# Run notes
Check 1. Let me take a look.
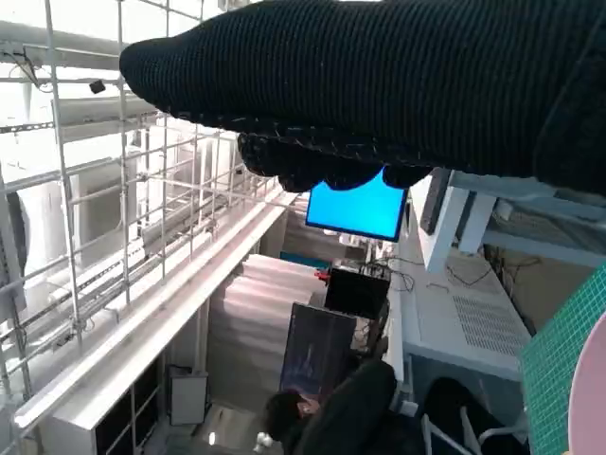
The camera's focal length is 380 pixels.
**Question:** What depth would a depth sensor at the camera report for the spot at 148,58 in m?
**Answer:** about 0.074 m

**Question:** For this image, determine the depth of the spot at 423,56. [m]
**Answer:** about 0.056 m

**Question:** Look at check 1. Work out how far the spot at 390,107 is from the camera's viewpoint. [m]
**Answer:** about 0.060 m

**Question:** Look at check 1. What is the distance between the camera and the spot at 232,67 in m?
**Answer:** about 0.067 m

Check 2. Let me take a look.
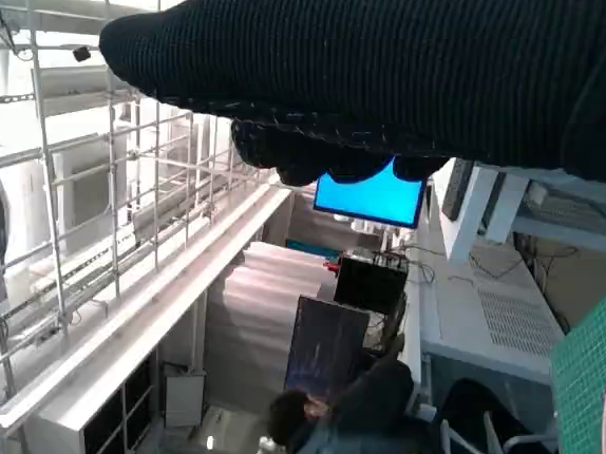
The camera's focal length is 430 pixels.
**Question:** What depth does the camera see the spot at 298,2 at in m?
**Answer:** about 0.062 m

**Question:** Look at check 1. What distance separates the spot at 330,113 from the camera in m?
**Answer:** about 0.063 m

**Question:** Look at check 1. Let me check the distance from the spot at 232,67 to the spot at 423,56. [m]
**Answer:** about 0.032 m

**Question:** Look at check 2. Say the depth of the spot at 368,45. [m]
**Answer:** about 0.060 m

